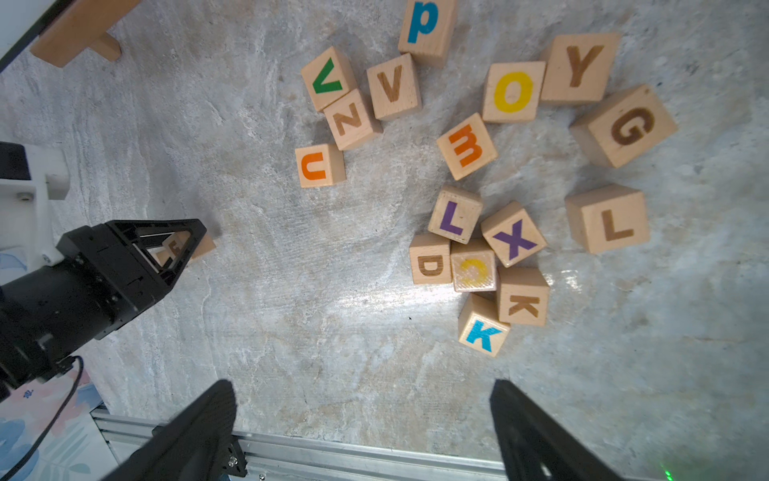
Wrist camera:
Q1. Along the gripper's pointing direction, how far is the fingertip plane from the block located at (604, 213)? Give it in inches. Just the number.
A1. 3.6

Q2. Sideways, where's the block located at (604, 213) compared to the fingertips? Give it in inches.
A2. right by 5.6

Q3. Tell me whether the hand should shift up or down, as the wrist camera sees it, to point at the block located at (604, 213).
A3. up

